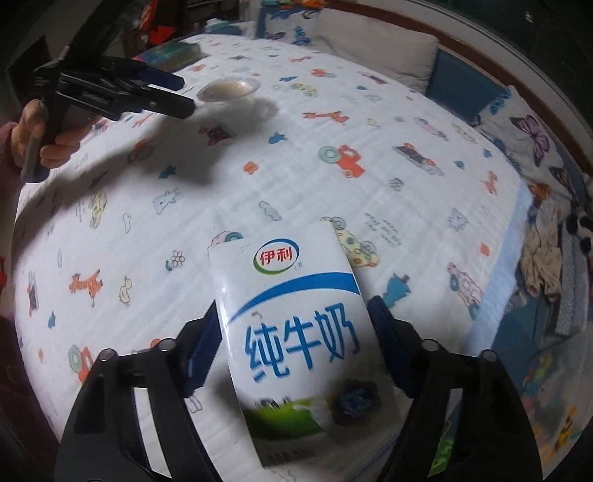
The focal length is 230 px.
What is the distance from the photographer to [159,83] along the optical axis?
0.586ft

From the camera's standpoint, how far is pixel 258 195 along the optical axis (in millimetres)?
170

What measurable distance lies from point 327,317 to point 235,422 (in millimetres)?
88

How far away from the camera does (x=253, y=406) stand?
7.1 cm

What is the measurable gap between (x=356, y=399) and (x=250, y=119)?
0.25 meters

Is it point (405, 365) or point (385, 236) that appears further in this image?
point (385, 236)

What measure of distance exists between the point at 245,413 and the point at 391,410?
6.0 centimetres

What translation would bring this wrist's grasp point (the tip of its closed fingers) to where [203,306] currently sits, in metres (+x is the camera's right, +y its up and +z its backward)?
(-0.060, -0.005, 0.000)

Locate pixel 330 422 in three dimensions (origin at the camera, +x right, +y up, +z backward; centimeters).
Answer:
(1.2, -7.2, -6.7)

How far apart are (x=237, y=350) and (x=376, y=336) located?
60 mm

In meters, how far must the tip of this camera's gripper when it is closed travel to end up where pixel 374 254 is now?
0.06

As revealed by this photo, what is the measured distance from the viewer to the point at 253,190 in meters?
0.17

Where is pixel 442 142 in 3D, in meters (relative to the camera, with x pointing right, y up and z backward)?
(0.182, 0.123, -0.229)

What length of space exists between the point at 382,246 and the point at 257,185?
0.10 m

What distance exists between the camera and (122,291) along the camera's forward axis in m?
0.13

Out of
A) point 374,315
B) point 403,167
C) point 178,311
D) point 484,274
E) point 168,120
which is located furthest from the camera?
point 168,120

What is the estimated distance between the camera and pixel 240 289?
9.8 centimetres

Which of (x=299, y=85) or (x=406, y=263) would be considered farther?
(x=299, y=85)

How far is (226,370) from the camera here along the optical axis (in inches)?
4.42

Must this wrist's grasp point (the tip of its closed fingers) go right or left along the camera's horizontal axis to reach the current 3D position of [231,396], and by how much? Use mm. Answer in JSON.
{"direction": "left", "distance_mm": 40}

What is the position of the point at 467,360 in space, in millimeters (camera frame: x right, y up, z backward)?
(66, -47, -61)

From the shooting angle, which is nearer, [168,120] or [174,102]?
[174,102]

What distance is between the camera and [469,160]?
220 mm

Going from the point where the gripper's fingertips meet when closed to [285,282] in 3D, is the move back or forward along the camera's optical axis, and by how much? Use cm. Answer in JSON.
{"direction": "back", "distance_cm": 3.0}

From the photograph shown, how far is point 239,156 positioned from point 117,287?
151 mm

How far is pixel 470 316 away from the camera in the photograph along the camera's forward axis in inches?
5.13

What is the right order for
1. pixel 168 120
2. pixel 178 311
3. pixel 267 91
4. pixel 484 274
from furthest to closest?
pixel 267 91, pixel 168 120, pixel 484 274, pixel 178 311
